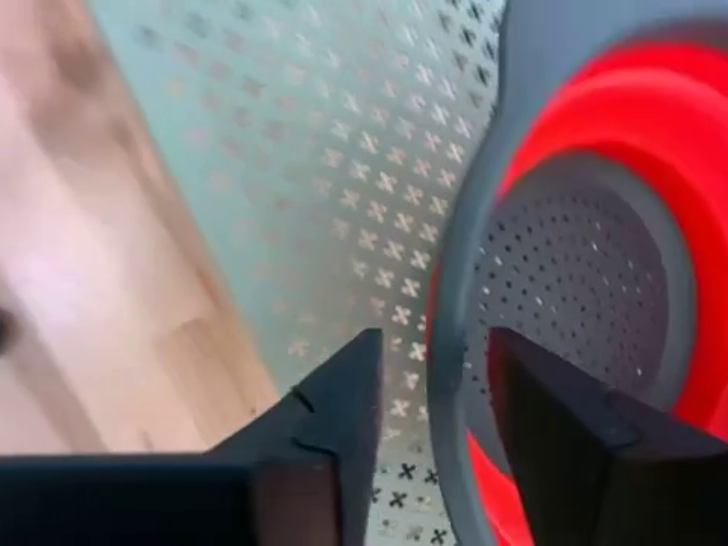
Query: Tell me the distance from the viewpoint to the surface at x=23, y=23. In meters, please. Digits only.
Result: 0.267
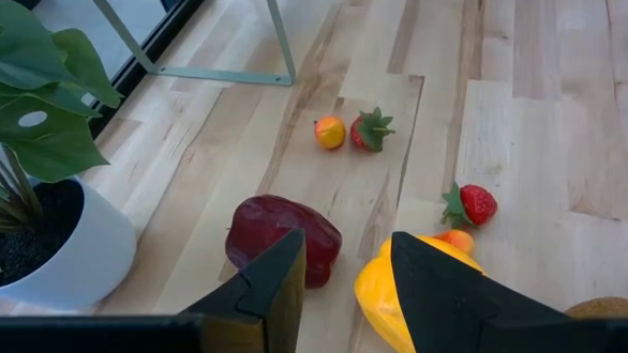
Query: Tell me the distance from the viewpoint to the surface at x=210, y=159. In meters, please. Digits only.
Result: 0.363
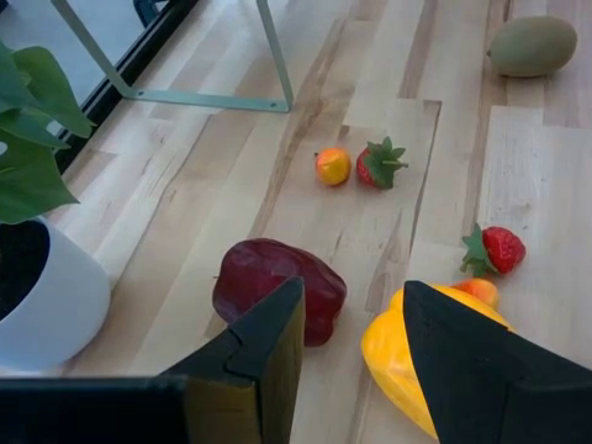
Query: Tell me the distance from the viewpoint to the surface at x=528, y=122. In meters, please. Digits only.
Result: 0.335
